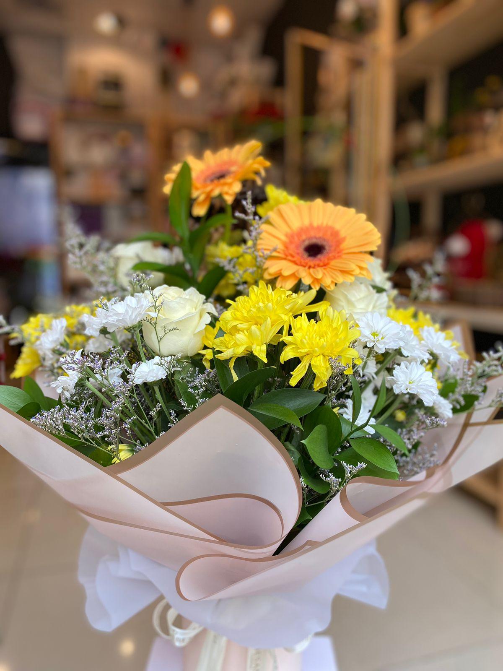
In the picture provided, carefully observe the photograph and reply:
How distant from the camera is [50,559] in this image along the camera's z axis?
1.22 metres

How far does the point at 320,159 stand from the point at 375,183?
0.57 metres

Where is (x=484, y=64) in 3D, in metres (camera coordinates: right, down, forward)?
(1.04, -1.21, 2.19)

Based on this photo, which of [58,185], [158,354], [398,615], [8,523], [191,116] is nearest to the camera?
[158,354]

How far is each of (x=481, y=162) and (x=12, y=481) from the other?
199cm

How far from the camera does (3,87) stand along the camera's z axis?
539 cm

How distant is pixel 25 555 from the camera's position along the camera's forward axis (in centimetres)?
125

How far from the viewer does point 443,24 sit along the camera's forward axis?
192 cm

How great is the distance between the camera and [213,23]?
12.4 feet

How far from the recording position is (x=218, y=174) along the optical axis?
549 millimetres

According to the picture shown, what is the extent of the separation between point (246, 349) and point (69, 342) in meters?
0.23

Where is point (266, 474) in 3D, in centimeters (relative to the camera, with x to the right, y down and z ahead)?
(1, 11, 38)

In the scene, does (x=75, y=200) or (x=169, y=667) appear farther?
(x=75, y=200)

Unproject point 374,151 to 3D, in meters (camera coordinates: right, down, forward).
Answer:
(0.53, -0.79, 2.12)

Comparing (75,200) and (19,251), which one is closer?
(75,200)

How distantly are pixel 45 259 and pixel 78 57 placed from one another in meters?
2.21

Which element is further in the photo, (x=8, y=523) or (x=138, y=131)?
(x=138, y=131)

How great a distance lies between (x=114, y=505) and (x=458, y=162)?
203 centimetres

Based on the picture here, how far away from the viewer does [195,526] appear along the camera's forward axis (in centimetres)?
37

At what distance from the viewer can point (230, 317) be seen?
38 centimetres

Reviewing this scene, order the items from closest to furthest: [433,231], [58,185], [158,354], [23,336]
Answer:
[158,354]
[23,336]
[433,231]
[58,185]

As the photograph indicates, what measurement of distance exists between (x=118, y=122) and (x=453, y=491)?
3919 millimetres

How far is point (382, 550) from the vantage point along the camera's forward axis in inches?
51.8
